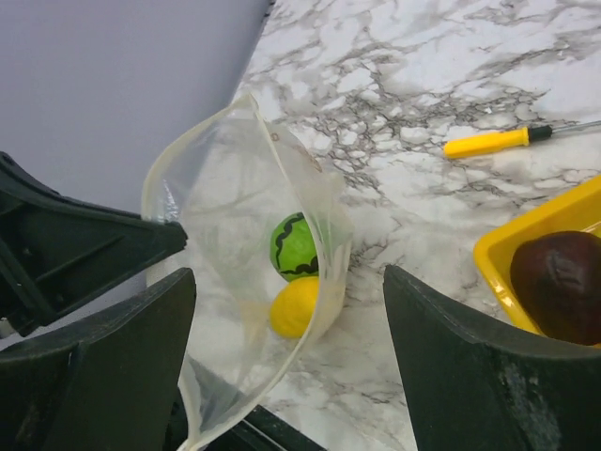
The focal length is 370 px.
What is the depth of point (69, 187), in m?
0.56
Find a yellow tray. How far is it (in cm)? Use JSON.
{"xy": [575, 210], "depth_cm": 28.0}
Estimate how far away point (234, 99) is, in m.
0.70
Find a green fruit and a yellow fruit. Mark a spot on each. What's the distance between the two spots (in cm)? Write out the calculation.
Green fruit: at (293, 254), depth ≈ 37.6 cm
Yellow fruit: at (293, 307), depth ≈ 35.9 cm
Difference across the image ≈ 5.1 cm
Depth difference = 37.6 - 35.9 = 1.7 cm
Straight-line distance = sqrt(difference across the image^2 + depth difference^2) = sqrt(5.1^2 + 1.7^2) = 5.4 cm
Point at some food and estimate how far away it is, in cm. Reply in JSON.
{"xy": [556, 268], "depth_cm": 25.6}
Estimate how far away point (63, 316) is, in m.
0.20
